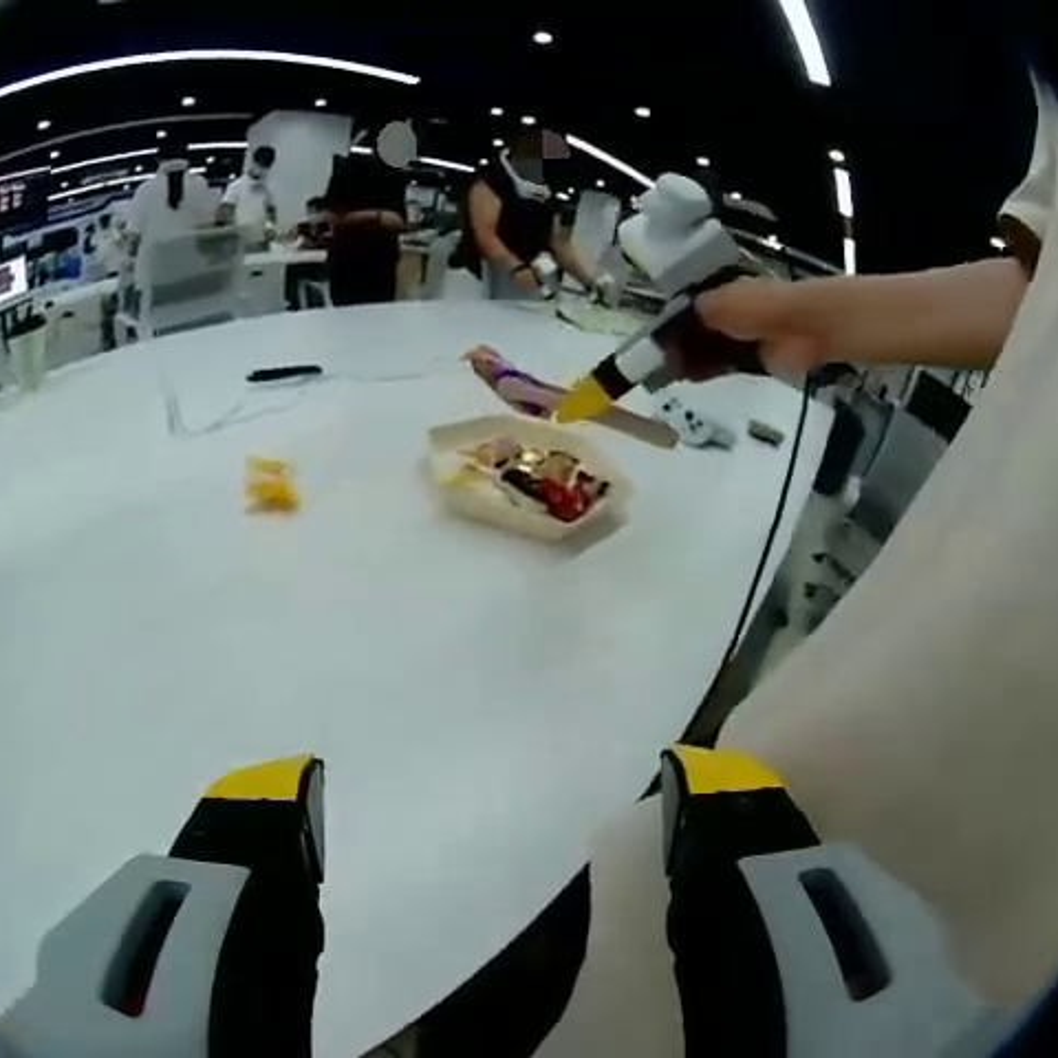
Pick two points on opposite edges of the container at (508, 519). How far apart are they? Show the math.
Physical span: about 21.5 cm
Edge pixels: (428, 448), (625, 505)
Span in pixels = sqrt((625 - 428)^2 + (505 - 448)^2) = 205 px
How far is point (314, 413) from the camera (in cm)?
55.5
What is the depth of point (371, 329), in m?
0.93
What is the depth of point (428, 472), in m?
0.48
